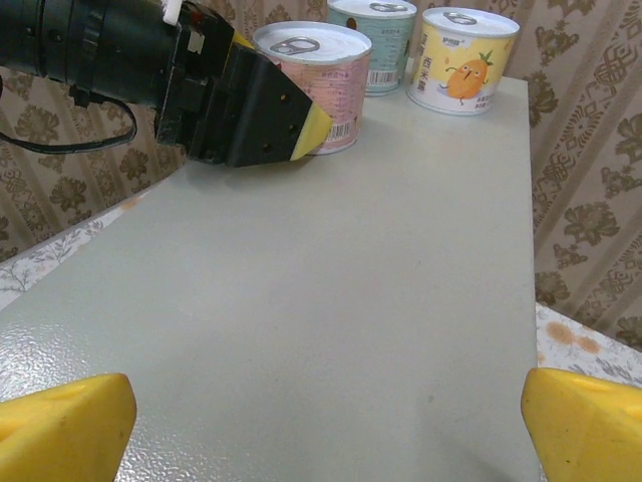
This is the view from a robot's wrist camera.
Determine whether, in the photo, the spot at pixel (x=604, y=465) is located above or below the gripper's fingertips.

below

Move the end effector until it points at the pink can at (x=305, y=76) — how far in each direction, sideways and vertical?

1.1cm to the left, 6.2cm up

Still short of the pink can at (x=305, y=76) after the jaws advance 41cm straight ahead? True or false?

false

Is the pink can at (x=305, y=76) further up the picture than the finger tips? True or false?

true

